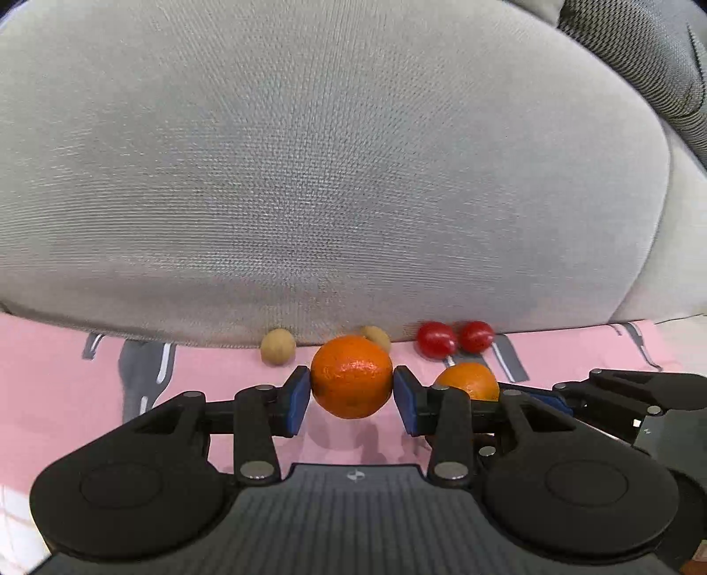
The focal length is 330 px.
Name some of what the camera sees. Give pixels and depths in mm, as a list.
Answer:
- dark orange tangerine (352,376): 141 mm
- large grey cushion (335,168): 180 mm
- pink cloth (212,367): 224 mm

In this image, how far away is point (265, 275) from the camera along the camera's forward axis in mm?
210

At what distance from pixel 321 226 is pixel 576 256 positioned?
236mm

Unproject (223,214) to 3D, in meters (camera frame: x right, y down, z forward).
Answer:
(-0.078, -0.048, 0.180)

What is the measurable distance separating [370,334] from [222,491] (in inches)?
7.69

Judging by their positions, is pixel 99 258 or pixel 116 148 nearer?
pixel 116 148

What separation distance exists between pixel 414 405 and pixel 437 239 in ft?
0.467

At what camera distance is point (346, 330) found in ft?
0.829

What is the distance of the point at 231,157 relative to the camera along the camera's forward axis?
164mm

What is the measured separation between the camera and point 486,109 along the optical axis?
17.8cm

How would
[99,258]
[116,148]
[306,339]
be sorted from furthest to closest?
[306,339], [99,258], [116,148]

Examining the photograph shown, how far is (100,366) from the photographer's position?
0.587 ft

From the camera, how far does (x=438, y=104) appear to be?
0.562ft

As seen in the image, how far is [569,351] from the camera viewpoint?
295 mm

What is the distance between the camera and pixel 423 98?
0.552ft

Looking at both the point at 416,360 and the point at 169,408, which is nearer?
the point at 169,408

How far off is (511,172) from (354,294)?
5.63 inches

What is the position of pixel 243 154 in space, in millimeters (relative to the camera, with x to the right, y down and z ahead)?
(-63, -78, 165)
